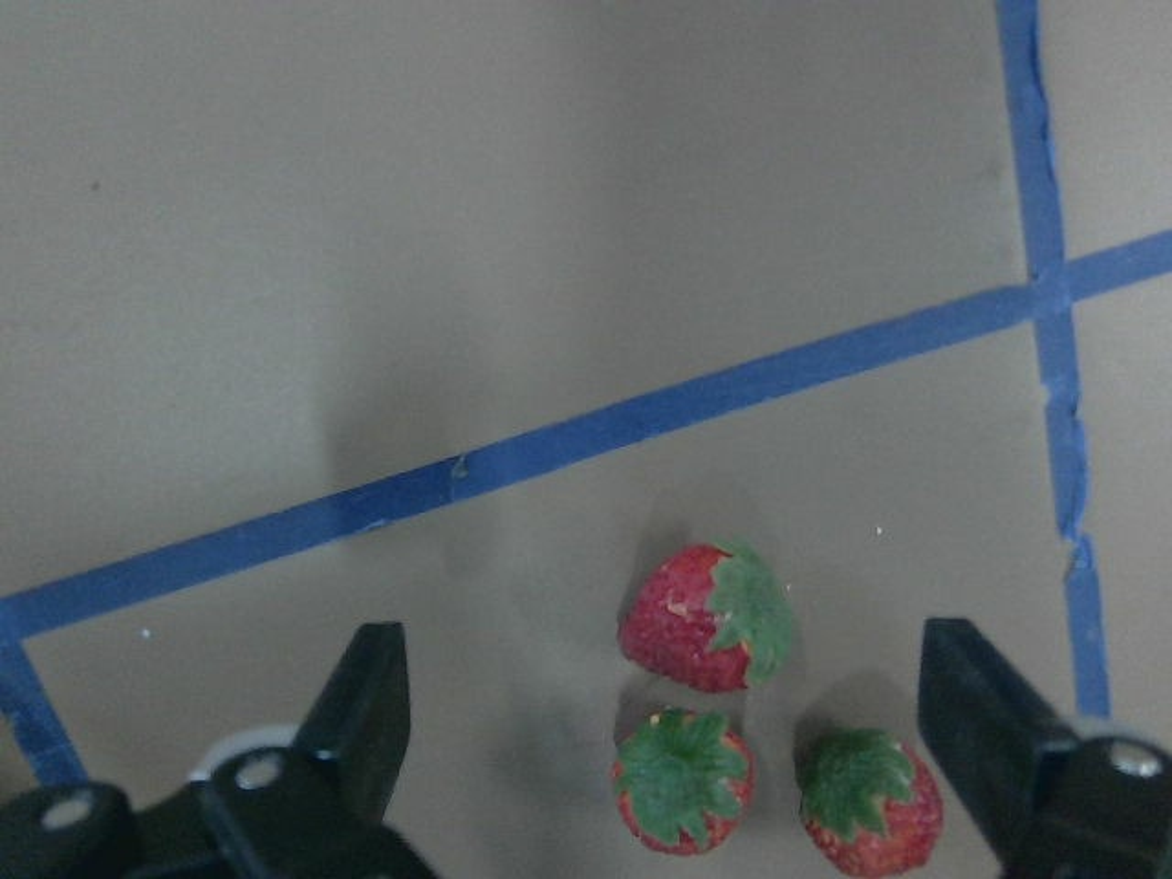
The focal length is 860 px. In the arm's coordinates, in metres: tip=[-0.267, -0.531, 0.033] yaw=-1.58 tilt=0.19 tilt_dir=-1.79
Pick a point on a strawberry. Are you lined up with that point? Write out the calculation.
Strawberry: pixel (682, 773)
Where the gripper would land: (642, 605)
Offset right in the picture ≈ 0.007 m
Offset up in the picture ≈ -0.037 m
Picture right, in the arm's axes = (cos(yaw), sin(yaw)) = (cos(-1.58), sin(-1.58)) = (-0.009, -1.000)
Picture up, in the arm's axes = (-sin(yaw), cos(yaw)) = (1.000, -0.009)
Move = offset right × picture right + offset up × picture up = 0.007 × (-0.009, -1.000) + (-0.037) × (1.000, -0.009) = (-0.037, -0.007) m
Goal = tip + move = (-0.267, -0.531) + (-0.037, -0.007) = (-0.304, -0.538) m
Distance to move = √((-0.037)² + (-0.007)²) = 0.038 m
Lined up (within 0.02 m)? 0.038 ≥ 0.02, so no
